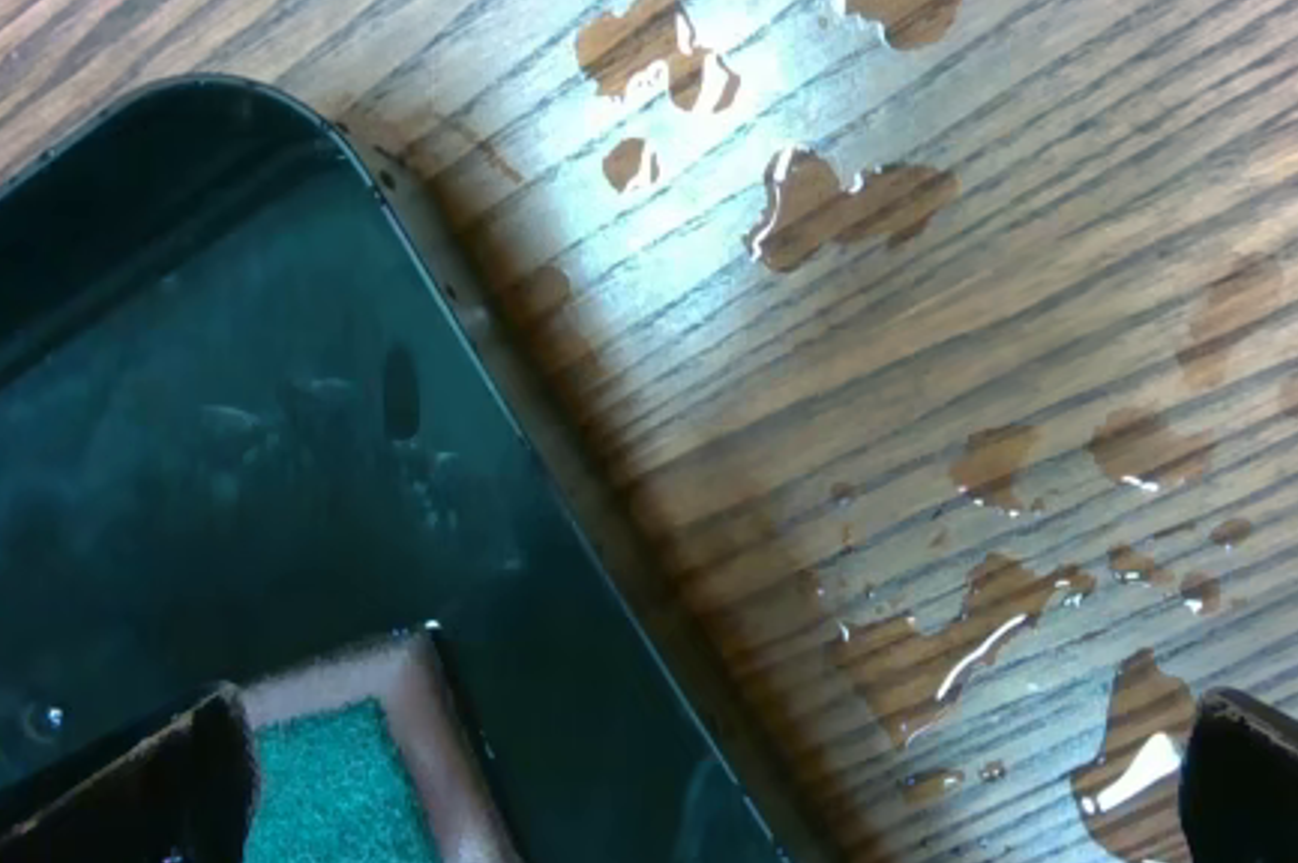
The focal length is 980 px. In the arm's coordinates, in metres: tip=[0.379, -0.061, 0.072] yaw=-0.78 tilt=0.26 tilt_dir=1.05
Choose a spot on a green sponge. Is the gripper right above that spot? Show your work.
Green sponge: at (340, 855)
Where the gripper would land: (745, 504)
Error right in the picture ≈ -0.066 m
Error up in the picture ≈ -0.056 m
Picture right, in the arm's axes = (cos(yaw), sin(yaw)) = (cos(-0.78), sin(-0.78)) = (0.711, -0.703)
Picture up, in the arm's axes = (-sin(yaw), cos(yaw)) = (0.703, 0.711)
Move = error right · picture right + error up · picture up = -0.066 · (0.711, -0.703) + (-0.056) · (0.703, 0.711) = (-0.086, 0.007) m
New position = tip + move = (0.379, -0.061) + (-0.086, 0.007) = (0.293, -0.054) m
Length of the move = √((-0.086)² + 0.007²) = 0.086 m
Lined up (within 0.02 m)? 0.086 ≥ 0.02, so no
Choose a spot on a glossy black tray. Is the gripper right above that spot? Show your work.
Glossy black tray: at (172, 435)
Where the gripper would land: (745, 504)
Error right in the picture ≈ -0.106 m
Error up in the picture ≈ 0.010 m
Picture right, in the arm's axes = (cos(yaw), sin(yaw)) = (cos(-0.78), sin(-0.78)) = (0.711, -0.703)
Picture up, in the arm's axes = (-sin(yaw), cos(yaw)) = (0.703, 0.711)
Move = error right · picture right + error up · picture up = -0.106 · (0.711, -0.703) + 0.010 · (0.703, 0.711) = (-0.068, 0.082) m
New position = tip + move = (0.379, -0.061) + (-0.068, 0.082) = (0.311, 0.021) m
Length of the move = √((-0.068)² + 0.082²) = 0.107 m
Lined up (within 0.02 m)? 0.107 ≥ 0.02, so no
